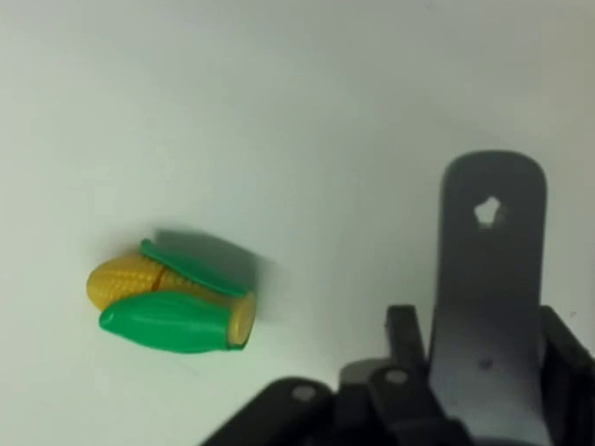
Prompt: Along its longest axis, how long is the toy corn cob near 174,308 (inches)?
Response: around 3.1 inches

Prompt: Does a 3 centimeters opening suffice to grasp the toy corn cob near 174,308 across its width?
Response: nope

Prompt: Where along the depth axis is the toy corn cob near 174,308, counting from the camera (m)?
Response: around 0.281 meters

